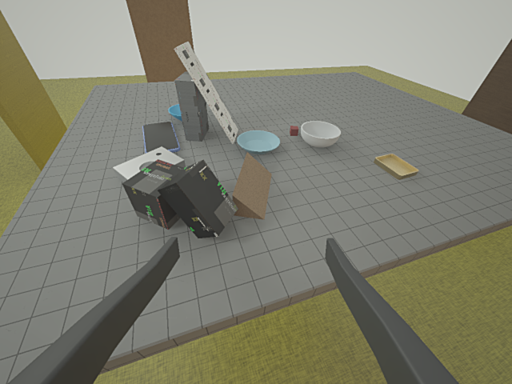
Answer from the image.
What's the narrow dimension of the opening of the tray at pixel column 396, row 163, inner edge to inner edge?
4.8cm
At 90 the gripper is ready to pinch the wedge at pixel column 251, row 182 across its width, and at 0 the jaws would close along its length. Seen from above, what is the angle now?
83 deg
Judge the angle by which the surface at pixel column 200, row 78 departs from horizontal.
62 deg
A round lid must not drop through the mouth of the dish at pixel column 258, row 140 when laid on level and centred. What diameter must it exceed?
8.9cm
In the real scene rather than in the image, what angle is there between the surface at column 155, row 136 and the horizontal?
0 deg
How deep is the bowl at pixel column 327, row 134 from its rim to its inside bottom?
2.7cm
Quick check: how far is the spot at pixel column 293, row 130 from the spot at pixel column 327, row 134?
8.1cm
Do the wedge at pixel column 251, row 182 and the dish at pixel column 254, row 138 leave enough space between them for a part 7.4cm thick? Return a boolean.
false
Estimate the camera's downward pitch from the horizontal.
41 deg
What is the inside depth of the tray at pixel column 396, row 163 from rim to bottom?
0.8cm
